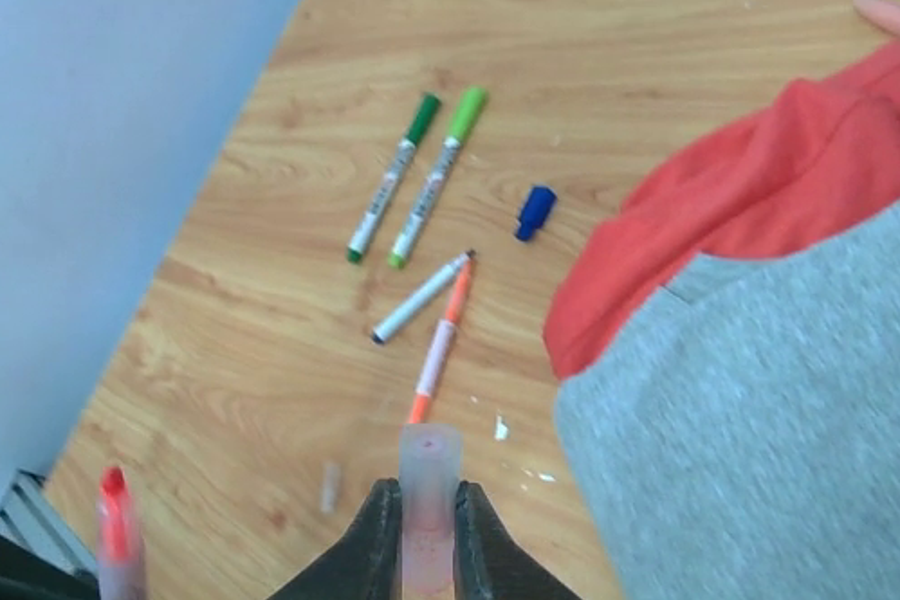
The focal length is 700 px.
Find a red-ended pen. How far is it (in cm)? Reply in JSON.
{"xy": [123, 590], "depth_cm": 16.8}
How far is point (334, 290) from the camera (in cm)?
52.2
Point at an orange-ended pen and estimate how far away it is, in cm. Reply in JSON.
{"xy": [444, 336], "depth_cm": 42.7}
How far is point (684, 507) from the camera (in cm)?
27.7
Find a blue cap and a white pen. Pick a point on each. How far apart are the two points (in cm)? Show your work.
Blue cap: pixel (540, 200), depth ≈ 41.6 cm
White pen: pixel (451, 269), depth ≈ 44.5 cm
Offset across the image ≈ 6.3 cm
Depth offset = 44.5 - 41.6 = 2.9 cm
Straight-line distance = √(offset across the image² + depth offset²) = √(6.3² + 2.9²) = 6.9 cm
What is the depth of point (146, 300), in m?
0.703
